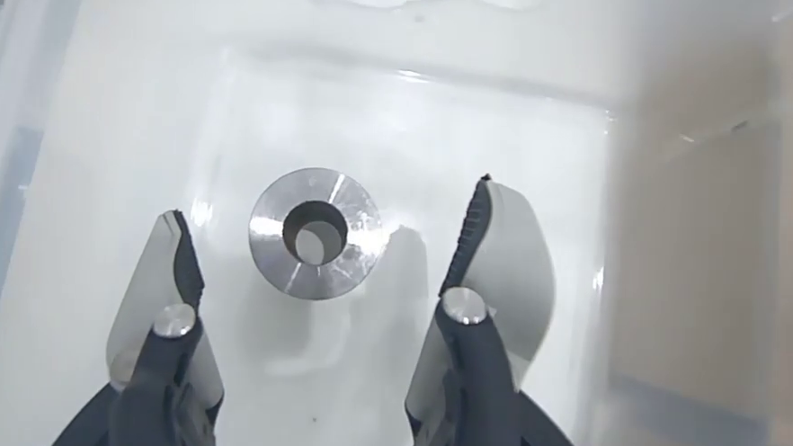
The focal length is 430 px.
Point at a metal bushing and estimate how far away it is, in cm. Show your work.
Position in the image: (318, 235)
Edge pixels: (269, 280), (362, 187)
Size in pixels = √((362 - 269)² + (280 - 187)²) = 132 px
Real size ≈ 3.7 cm
Depth = focal length × real size / size in pixels = 430 × 3.7 / 132 = 12.1 cm
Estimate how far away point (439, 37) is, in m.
0.159
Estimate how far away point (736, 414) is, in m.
0.107
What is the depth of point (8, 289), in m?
0.090
